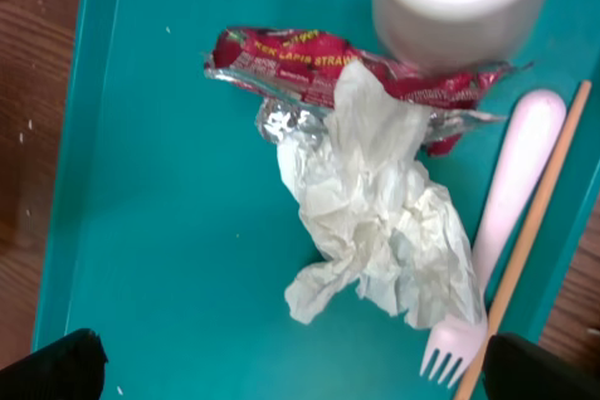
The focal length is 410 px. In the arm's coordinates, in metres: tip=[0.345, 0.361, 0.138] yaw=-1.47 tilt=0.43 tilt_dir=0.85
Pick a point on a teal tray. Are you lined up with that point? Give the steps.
Teal tray: pixel (180, 248)
Spot straight below the gripper: (360, 249)
Error right in the image ≈ -0.122 m
Error up in the image ≈ -0.016 m
Image right, in the arm's axes = (cos(yaw), sin(yaw)) = (cos(-1.47), sin(-1.47)) = (0.101, -0.995)
Image up, in the arm's axes = (-sin(yaw), cos(yaw)) = (0.995, 0.101)
Move = error right × image right + error up × image up = -0.122 × (0.101, -0.995) + (-0.016) × (0.995, 0.101) = (-0.028, 0.120) m
New position = tip + move = (0.345, 0.361) + (-0.028, 0.120) = (0.317, 0.481) m
Length of the move = √((-0.028)² + 0.120²) = 0.123 m
Lined up (within 0.02 m)? 0.123 ≥ 0.02, so no
